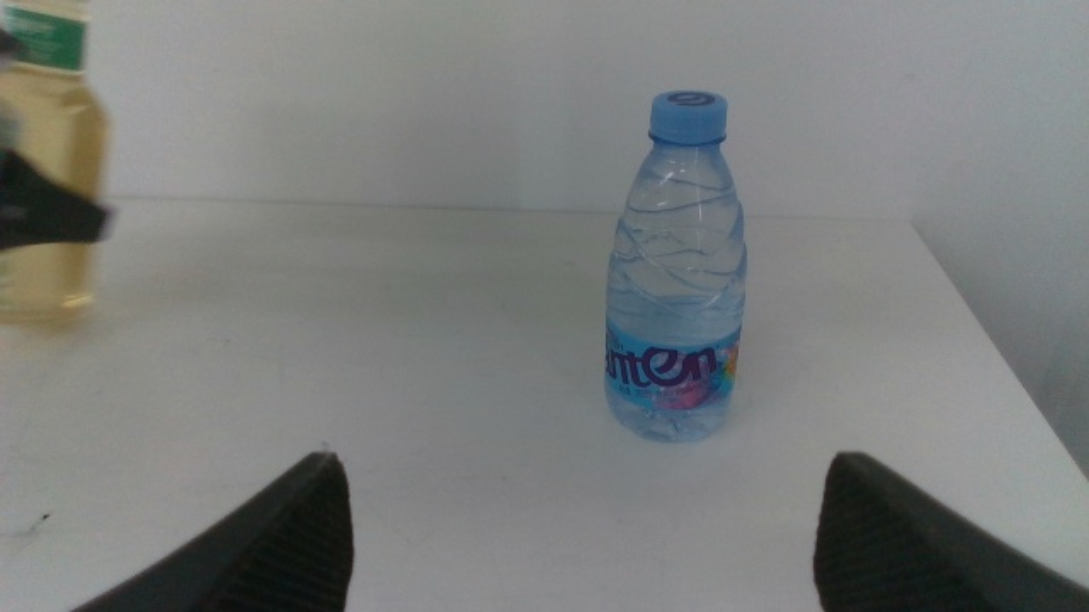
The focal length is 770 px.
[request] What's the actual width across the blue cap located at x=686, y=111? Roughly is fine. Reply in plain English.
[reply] That'd be about 1 inch.
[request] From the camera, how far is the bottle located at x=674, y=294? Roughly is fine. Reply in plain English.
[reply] It's roughly 13 inches from the lens.
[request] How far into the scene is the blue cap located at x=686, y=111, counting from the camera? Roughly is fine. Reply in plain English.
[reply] The depth is 12 inches.
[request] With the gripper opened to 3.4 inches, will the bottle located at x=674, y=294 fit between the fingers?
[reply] yes
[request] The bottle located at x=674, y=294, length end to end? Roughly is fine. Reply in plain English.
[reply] Probably 6 inches.
